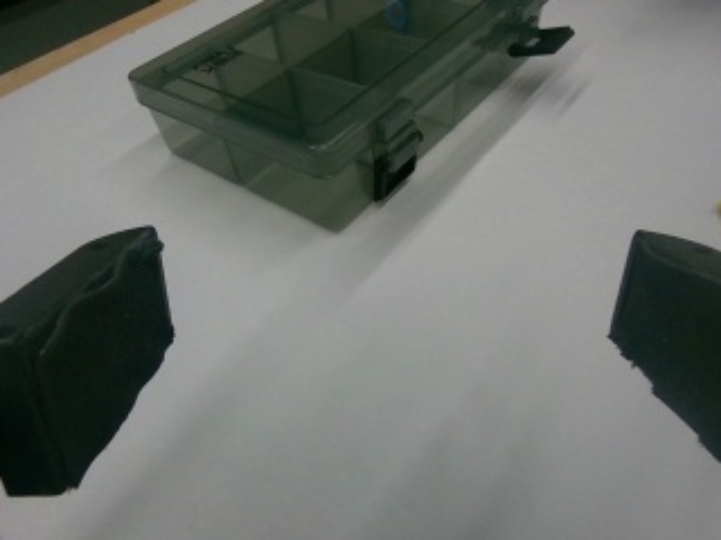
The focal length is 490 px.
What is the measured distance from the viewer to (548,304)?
17.8 centimetres

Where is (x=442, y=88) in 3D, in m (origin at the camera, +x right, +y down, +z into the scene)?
(0.038, -0.083, 0.223)

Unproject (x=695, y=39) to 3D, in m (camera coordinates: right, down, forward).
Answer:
(0.203, -0.140, 0.294)

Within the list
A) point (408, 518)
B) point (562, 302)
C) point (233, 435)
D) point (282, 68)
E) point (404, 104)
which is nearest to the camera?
point (408, 518)

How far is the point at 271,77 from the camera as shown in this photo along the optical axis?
0.235 metres

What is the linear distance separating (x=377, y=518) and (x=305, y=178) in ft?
0.416

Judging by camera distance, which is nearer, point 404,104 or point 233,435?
point 233,435

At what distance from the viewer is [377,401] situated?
6.30 inches

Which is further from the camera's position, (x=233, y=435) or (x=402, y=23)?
(x=402, y=23)

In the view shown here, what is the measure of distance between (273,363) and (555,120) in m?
0.190

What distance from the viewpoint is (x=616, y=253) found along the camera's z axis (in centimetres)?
19.1

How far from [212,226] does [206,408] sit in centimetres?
9.3

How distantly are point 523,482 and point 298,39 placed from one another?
0.835 ft

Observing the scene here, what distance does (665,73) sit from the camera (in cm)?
27.3

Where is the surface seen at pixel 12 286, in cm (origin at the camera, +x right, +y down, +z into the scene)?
(-15.4, 0.7, 21.2)

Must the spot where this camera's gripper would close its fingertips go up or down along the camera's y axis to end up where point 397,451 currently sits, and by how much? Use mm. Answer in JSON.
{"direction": "down", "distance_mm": 49}

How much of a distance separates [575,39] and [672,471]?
272mm

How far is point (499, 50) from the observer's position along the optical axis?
0.839 ft

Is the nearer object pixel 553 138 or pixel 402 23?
pixel 553 138

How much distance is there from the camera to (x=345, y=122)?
0.188 m

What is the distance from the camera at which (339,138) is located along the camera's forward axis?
0.597 ft

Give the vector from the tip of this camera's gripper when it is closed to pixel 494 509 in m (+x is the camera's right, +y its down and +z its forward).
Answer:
(0.028, 0.060, 0.023)

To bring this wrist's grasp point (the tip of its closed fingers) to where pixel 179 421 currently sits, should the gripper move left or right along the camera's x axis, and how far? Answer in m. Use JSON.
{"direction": "left", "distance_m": 0.070}

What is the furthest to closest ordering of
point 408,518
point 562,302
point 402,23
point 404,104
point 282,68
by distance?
point 402,23
point 282,68
point 404,104
point 562,302
point 408,518

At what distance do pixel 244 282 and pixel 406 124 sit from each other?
9.4cm

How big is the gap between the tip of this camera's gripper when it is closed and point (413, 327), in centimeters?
6.7

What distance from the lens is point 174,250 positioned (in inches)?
8.58
